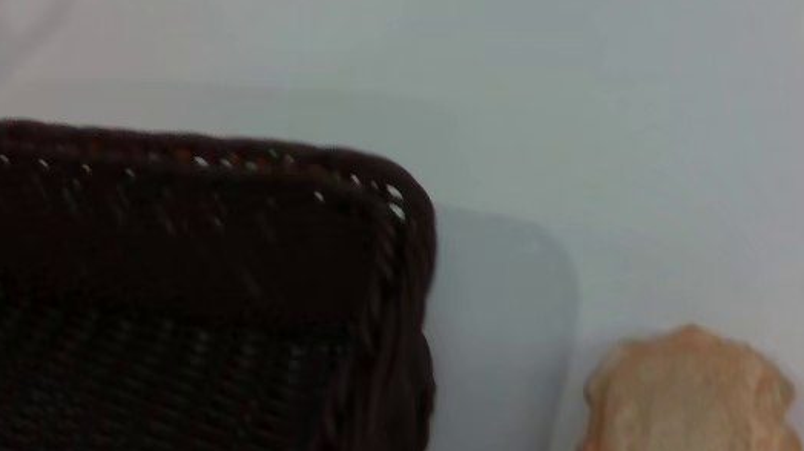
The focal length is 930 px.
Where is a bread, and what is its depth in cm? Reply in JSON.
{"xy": [686, 422], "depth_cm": 26.5}
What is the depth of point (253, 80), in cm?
47.7
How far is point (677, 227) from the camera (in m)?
0.355
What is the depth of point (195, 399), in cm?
35.7
